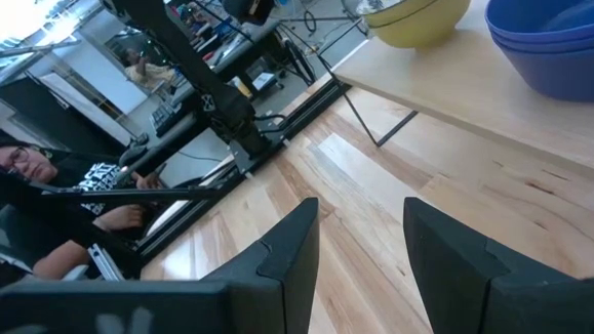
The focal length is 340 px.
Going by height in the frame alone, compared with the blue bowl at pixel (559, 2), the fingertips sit lower.
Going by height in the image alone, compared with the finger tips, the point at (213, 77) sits higher.
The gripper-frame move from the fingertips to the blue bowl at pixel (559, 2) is 15.3 cm to the right, 7.2 cm up and 16.3 cm forward.
